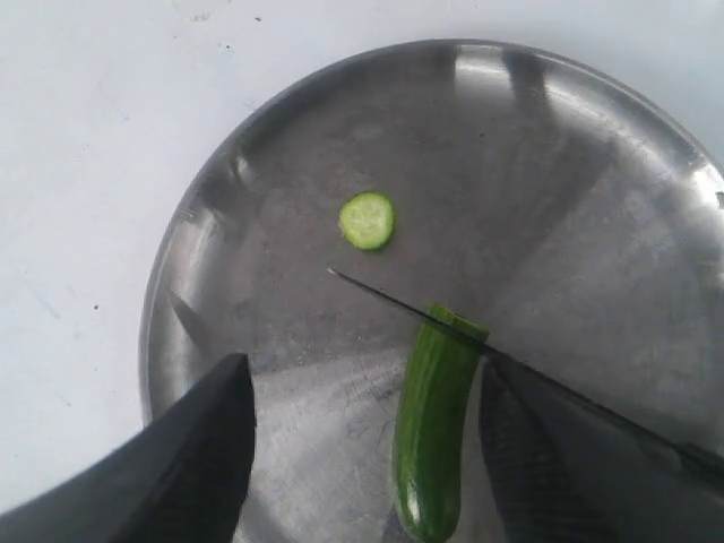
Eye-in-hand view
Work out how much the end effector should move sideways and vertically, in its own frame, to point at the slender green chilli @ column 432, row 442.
Right: 2.4 cm, down: 6.2 cm
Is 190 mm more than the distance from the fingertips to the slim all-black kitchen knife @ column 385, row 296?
Yes
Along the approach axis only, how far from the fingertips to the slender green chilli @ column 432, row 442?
5.9 cm
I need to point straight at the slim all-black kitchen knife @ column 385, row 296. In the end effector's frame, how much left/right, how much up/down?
Right: 0.9 cm, down: 2.9 cm
